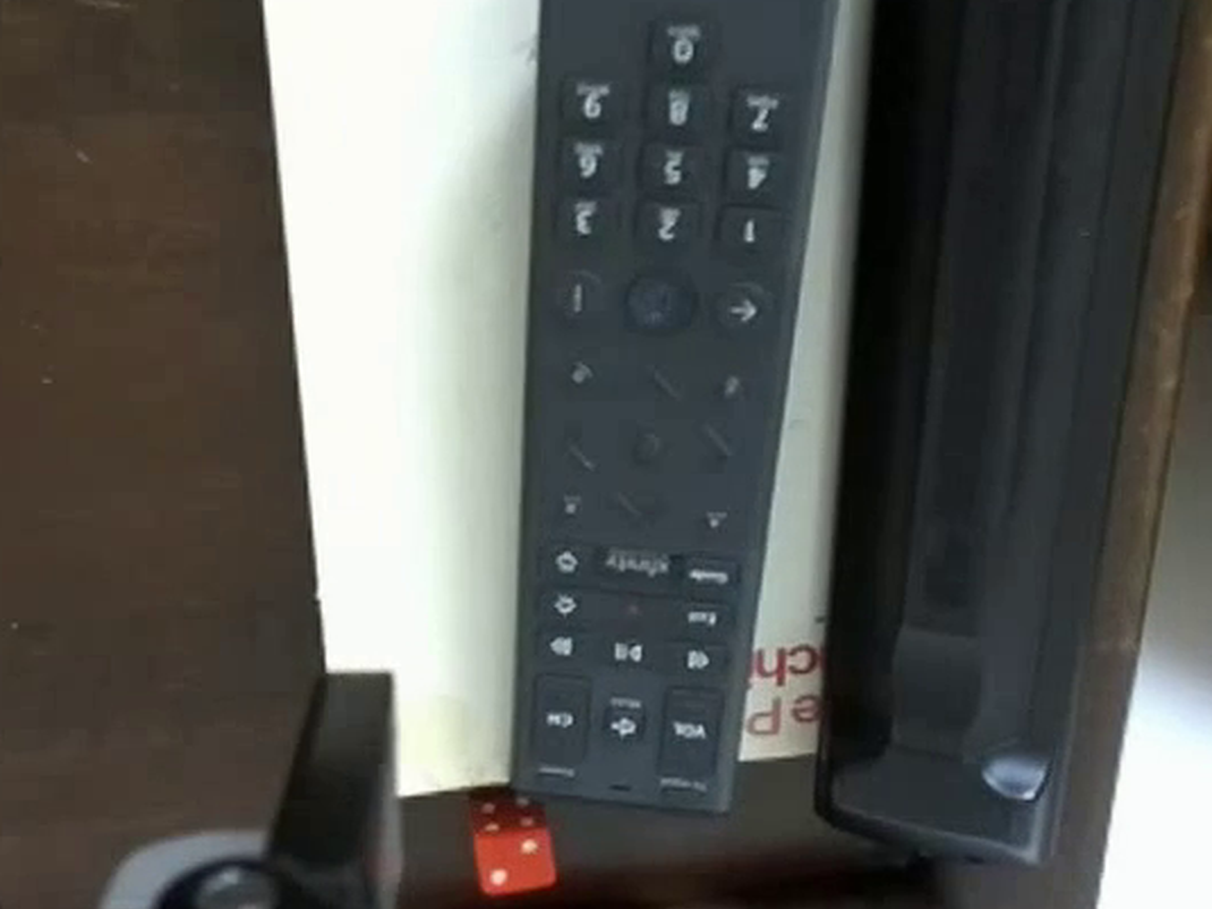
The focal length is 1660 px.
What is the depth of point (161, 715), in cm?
33.8
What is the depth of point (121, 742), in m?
0.34
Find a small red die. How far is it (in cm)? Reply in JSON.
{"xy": [513, 846], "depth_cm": 34.6}
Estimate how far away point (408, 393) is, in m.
0.31
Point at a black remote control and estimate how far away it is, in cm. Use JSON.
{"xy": [669, 345], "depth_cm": 28.0}
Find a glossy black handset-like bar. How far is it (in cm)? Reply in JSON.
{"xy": [1006, 279], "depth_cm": 27.3}
